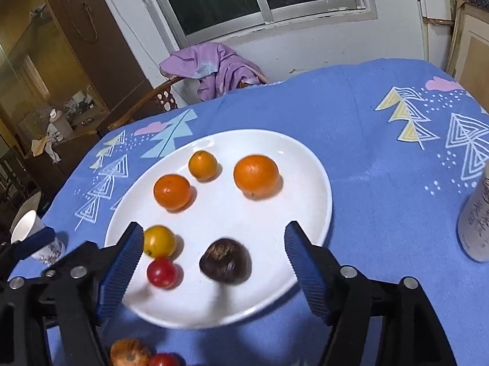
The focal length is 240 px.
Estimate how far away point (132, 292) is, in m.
0.20
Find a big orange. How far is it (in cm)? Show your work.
Position in the image: (255, 173)
Opposite edges: (233, 176), (279, 176)
Apparent span = 279 - 233 = 46 px
Real span ≈ 4.8 cm
Distance from the camera = focal length × real span / apparent span = 240 × 4.8 / 46 = 25.0 cm
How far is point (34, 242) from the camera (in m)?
0.19
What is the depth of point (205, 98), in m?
1.05
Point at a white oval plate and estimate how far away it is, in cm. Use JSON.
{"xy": [221, 213], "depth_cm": 26.3}
